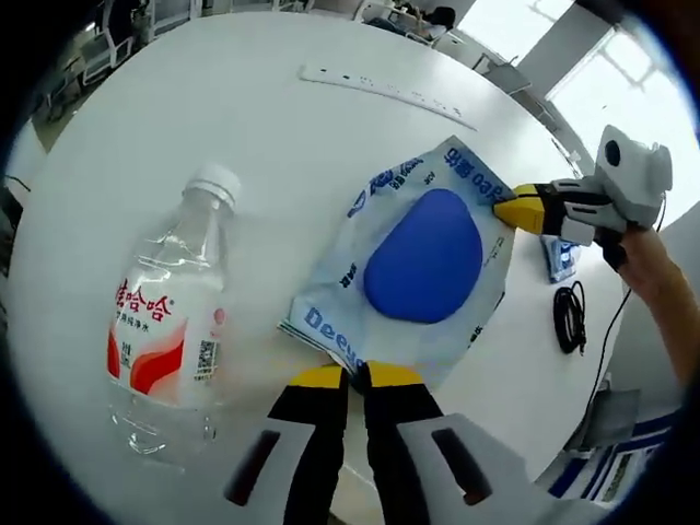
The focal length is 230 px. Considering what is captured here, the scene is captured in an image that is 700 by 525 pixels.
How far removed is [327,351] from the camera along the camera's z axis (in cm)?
11.5

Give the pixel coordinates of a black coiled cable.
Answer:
[569,317]

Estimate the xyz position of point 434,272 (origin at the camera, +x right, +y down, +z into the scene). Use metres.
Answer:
(0.053, 0.008, 0.150)

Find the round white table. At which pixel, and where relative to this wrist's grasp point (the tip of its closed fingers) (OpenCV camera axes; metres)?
(252, 142), offset (-0.083, -0.148, 0.034)

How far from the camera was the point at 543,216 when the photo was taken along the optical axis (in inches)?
5.45

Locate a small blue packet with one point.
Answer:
(560,257)

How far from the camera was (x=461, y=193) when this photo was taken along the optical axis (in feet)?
0.583

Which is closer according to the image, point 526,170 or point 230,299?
point 230,299

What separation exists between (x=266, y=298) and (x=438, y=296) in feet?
0.359

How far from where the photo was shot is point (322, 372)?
9.7 centimetres

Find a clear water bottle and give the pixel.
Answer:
(164,317)

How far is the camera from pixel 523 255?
0.744 ft

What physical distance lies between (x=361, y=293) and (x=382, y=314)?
1.8cm

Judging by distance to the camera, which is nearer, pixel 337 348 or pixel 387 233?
pixel 337 348

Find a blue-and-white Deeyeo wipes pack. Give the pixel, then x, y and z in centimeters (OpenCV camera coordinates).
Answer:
(427,268), at (4.7, 0.5, 15.0)

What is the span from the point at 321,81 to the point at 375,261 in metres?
0.242

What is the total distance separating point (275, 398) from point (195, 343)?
0.063 metres

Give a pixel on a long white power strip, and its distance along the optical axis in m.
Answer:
(383,88), 0.256 m

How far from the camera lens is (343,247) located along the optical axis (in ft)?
0.469

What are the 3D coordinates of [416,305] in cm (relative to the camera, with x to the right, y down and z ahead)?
(3.8, 2.8, 14.2)

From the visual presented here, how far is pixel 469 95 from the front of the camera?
39.3 centimetres

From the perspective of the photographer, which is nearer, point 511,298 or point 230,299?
point 230,299

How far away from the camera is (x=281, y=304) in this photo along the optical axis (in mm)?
128
